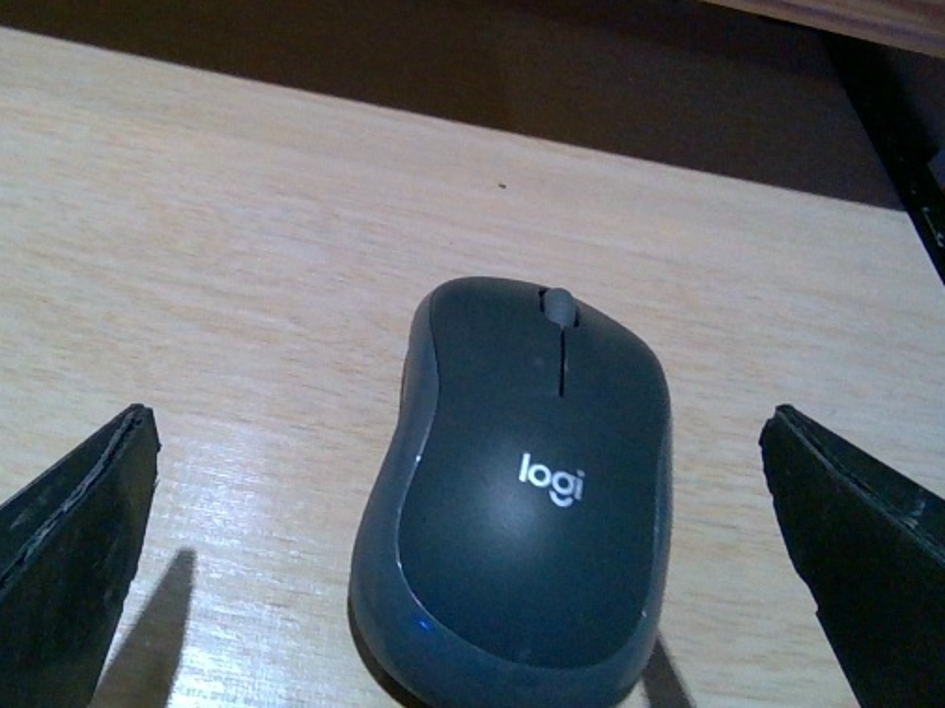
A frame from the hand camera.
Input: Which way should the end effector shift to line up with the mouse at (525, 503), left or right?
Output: Right, judging by the image.
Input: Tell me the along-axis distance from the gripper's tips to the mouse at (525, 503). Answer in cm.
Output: Approx. 1.1 cm.
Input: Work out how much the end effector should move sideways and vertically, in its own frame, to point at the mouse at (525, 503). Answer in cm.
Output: Go 1.4 cm to the right and 2.5 cm down.
